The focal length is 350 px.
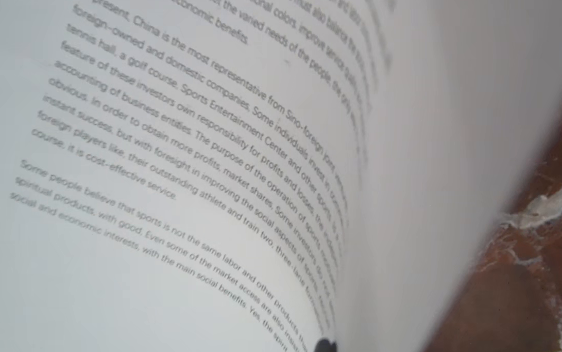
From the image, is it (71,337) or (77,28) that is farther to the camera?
(71,337)

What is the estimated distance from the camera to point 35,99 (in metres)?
0.139

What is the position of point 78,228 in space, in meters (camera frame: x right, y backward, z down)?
(-0.078, -0.152, 0.019)

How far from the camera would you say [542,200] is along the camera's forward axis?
0.139m

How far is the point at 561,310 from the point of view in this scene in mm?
153

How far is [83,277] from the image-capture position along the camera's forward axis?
0.158m

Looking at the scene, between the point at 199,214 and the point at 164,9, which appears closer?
the point at 164,9

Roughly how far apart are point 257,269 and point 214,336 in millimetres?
36

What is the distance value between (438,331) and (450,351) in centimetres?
1.3

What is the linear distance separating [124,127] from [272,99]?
5.6 centimetres

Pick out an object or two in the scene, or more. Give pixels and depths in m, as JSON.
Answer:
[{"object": "top printed sheet", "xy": [171, 113], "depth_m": 0.137}]

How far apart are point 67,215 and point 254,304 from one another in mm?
82

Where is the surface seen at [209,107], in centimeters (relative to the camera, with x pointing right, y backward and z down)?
(-2.6, -13.6, -2.5)

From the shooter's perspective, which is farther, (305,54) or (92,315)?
(92,315)

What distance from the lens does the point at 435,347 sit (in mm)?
163

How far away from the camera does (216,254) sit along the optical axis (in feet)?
0.502

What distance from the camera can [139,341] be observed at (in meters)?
0.166

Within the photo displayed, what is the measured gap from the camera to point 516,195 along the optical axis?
140 millimetres
